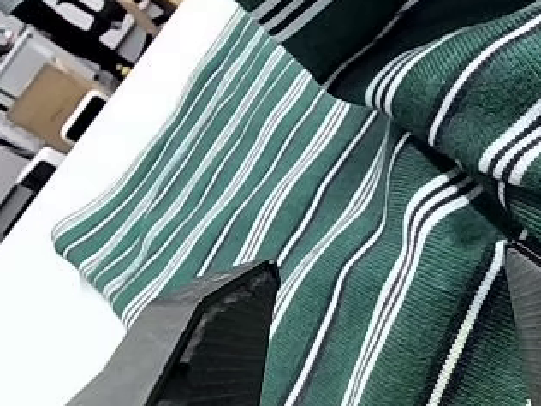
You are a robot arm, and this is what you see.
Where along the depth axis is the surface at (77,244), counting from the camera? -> 15 in
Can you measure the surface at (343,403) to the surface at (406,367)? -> 1 in
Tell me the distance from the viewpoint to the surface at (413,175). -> 6 in
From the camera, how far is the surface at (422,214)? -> 5 in
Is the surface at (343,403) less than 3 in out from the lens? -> No
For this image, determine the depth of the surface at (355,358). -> 5 in
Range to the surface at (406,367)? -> 4 in
